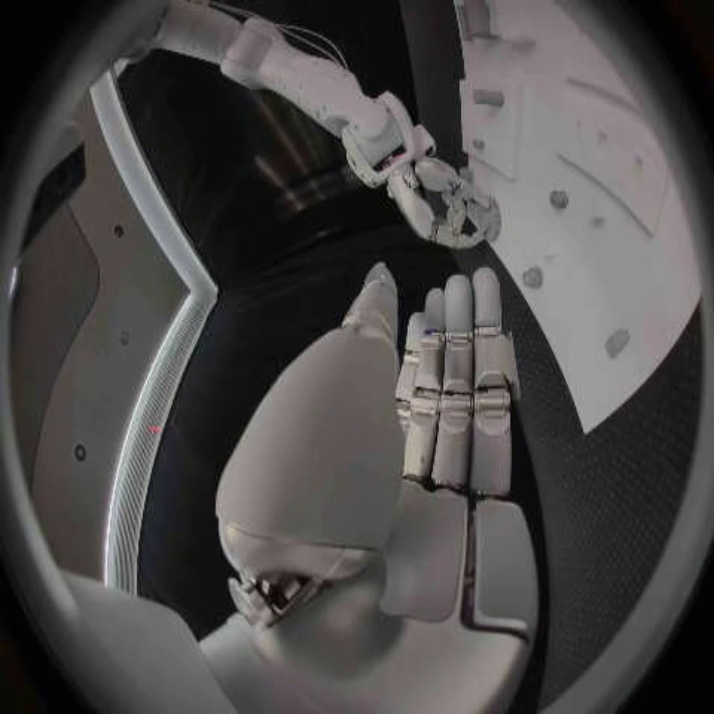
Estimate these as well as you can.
The distance between the camera and point 208,405 comes out to 91 cm.
From the lens, point 286,277 is about 129 cm away.
Seen from the camera, point 220,322 lies at a depth of 125 cm.
Point 347,182 has a depth from the camera of 108 cm.
The scene depth at point 277,261 is 141 cm.
The segment joining point 347,182 and point 220,322 has a length of 115 cm.
The camera is separated from point 200,530 by 60 cm.
